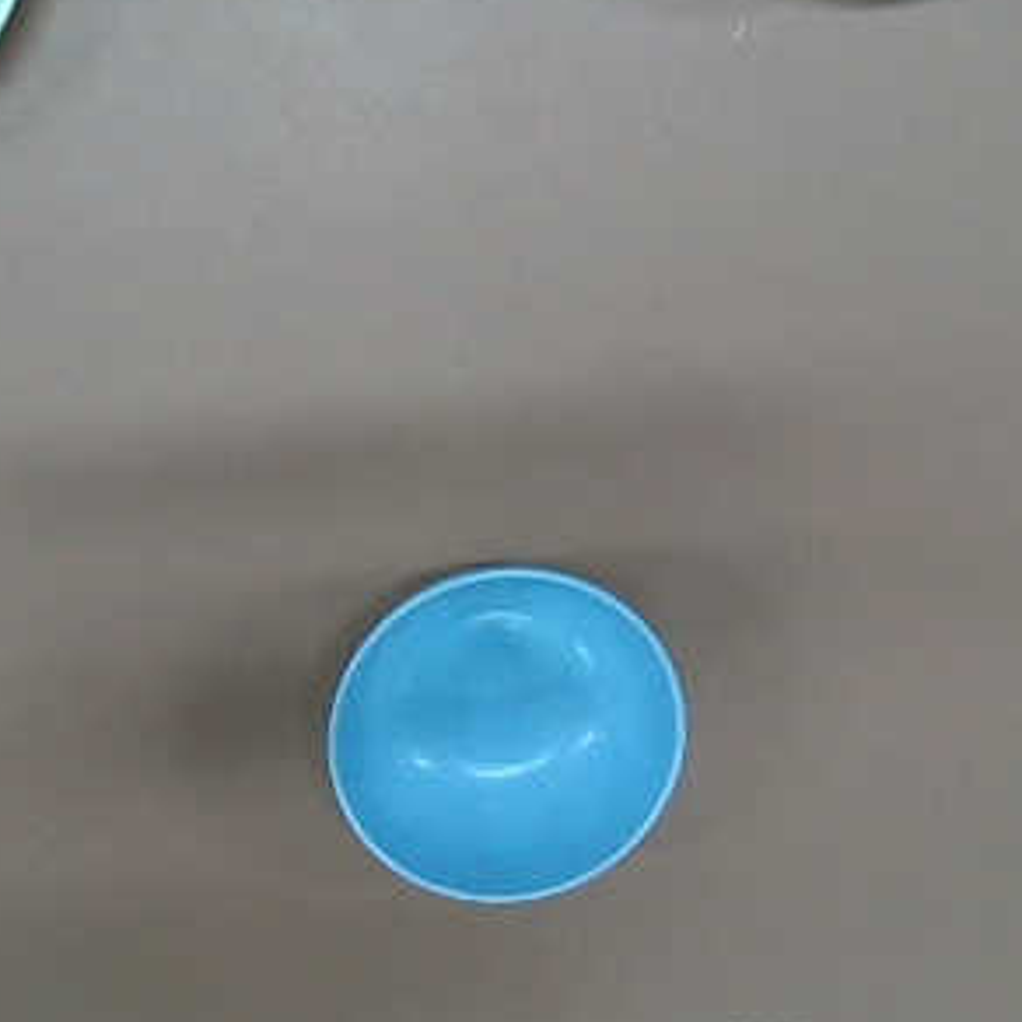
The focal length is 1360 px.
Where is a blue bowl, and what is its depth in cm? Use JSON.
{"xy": [509, 712], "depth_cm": 55.5}
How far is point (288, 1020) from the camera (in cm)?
59.4
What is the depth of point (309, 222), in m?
0.506
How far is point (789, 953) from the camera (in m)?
0.602
